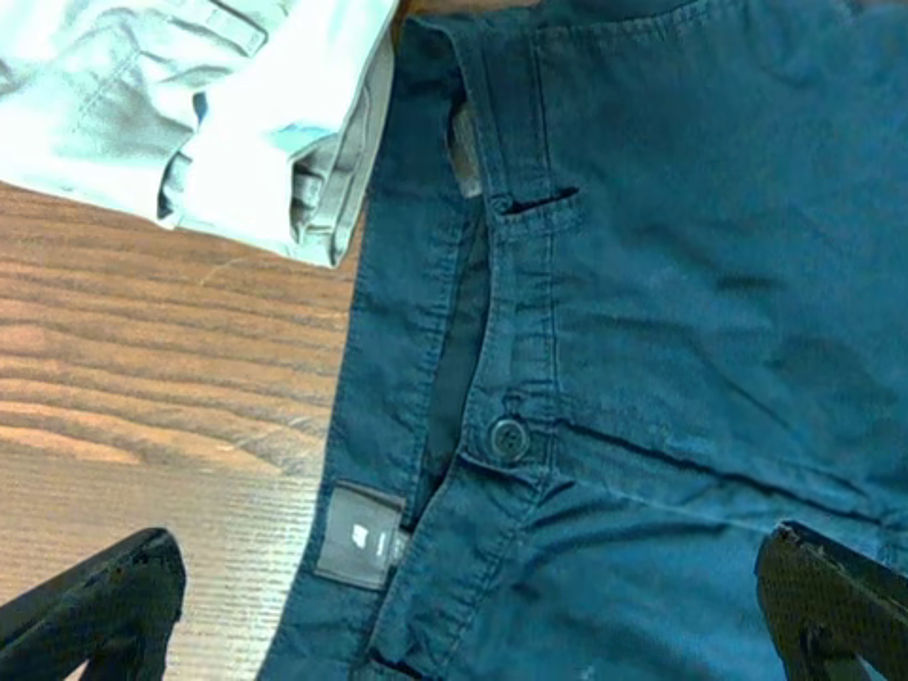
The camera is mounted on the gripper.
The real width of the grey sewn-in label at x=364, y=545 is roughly 1.3 in.
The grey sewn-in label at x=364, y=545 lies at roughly 10.3 in from the camera.
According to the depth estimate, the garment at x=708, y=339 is 10.3 in from the camera.
